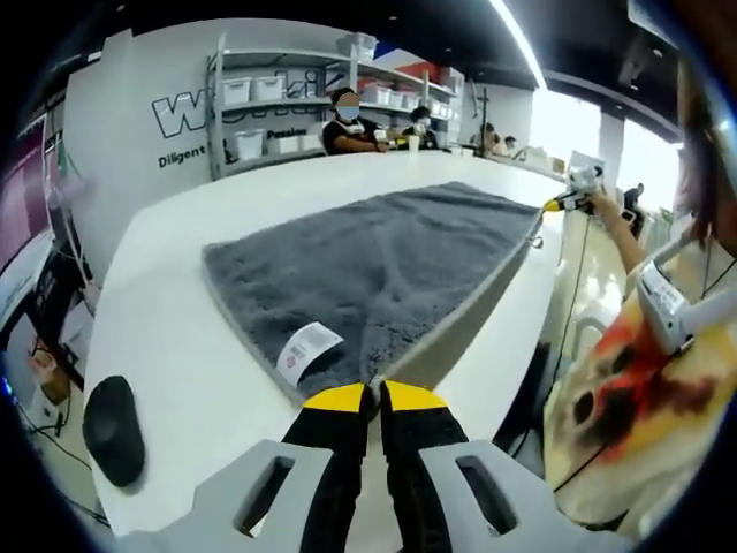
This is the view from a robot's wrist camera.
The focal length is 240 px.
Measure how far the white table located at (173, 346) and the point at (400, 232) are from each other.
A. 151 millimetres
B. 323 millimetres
B

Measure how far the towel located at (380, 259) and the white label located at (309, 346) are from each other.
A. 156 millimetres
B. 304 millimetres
A

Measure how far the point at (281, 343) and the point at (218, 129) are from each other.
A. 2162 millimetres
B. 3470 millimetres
A

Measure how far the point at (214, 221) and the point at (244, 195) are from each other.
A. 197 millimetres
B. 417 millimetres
A

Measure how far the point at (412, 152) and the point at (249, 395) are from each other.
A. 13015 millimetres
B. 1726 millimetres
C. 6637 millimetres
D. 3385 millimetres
B

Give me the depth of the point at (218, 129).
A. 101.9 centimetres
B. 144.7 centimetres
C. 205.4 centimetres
B

